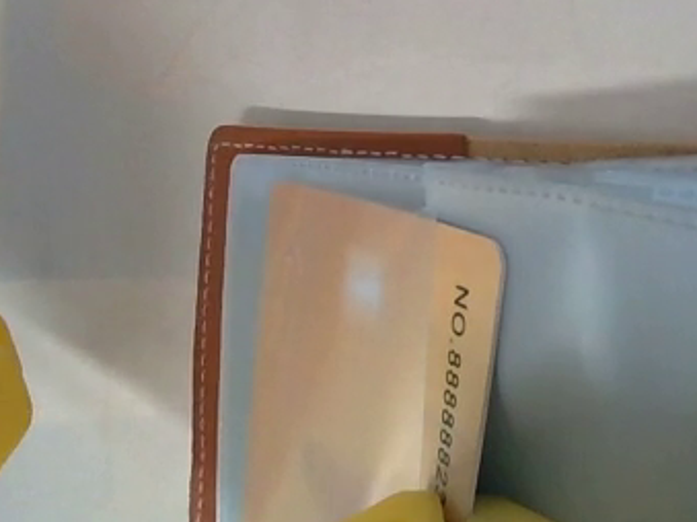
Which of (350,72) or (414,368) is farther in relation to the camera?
(350,72)

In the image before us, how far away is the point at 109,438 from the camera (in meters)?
0.19

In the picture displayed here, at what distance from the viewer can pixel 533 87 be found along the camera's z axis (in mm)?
98

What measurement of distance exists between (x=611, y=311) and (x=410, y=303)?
1.02 inches

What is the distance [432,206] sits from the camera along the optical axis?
0.317 feet

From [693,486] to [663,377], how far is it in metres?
0.01

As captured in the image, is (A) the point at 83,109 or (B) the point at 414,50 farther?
(A) the point at 83,109

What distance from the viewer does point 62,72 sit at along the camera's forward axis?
0.690ft

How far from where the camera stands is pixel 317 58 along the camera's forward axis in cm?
13.1

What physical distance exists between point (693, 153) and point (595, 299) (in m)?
0.02

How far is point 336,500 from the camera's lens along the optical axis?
0.367 ft

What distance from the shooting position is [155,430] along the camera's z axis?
0.571 ft

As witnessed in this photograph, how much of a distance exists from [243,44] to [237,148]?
0.02 meters

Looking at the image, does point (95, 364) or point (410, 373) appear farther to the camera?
point (95, 364)

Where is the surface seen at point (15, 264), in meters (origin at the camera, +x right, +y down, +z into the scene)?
(-0.092, 0.001, 0.236)

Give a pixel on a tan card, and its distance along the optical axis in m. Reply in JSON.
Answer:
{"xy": [358, 377], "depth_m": 0.106}

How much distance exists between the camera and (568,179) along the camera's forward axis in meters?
0.08

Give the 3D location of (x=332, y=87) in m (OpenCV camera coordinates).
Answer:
(-0.002, -0.027, 0.128)
